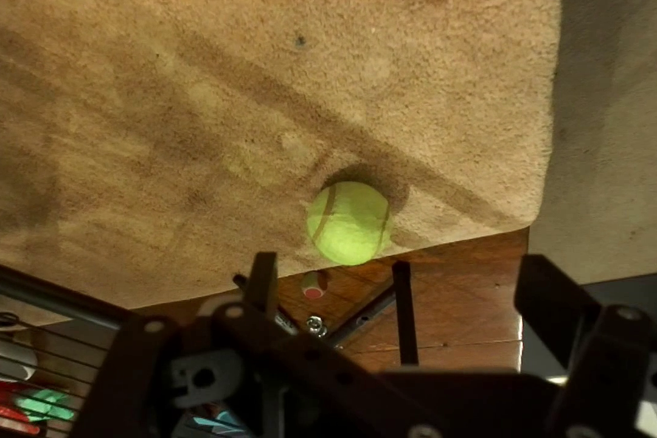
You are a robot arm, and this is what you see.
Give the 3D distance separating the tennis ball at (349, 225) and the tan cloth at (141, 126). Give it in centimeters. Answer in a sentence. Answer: The distance separating the tennis ball at (349, 225) and the tan cloth at (141, 126) is roughly 16.7 cm.
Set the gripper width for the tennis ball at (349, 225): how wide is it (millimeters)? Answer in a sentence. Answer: The physical width of the tennis ball at (349, 225) comes out to 60 mm.
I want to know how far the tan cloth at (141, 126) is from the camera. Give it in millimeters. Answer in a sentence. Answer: The camera sees the tan cloth at (141, 126) at a depth of 324 mm.
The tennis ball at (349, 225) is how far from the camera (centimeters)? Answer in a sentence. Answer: The tennis ball at (349, 225) sits 30.6 cm from the camera.
